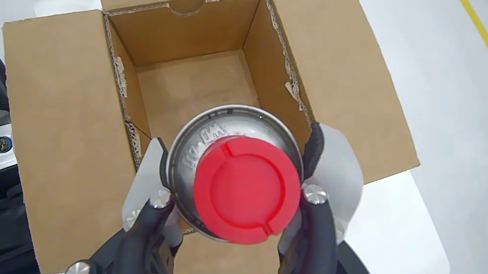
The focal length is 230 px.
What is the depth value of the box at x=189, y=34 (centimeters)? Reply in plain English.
Along the camera's viewing axis, the box at x=189, y=34 is 38.5 cm out.

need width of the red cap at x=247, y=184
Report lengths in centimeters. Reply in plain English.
Width-wise, the red cap at x=247, y=184 comes in at 3.3 cm.

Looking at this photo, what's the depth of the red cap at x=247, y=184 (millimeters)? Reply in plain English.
The red cap at x=247, y=184 has a depth from the camera of 72 mm.

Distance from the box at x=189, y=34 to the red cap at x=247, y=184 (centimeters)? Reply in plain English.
In the real scene, the red cap at x=247, y=184 and the box at x=189, y=34 are separated by 37.5 cm, point to point.

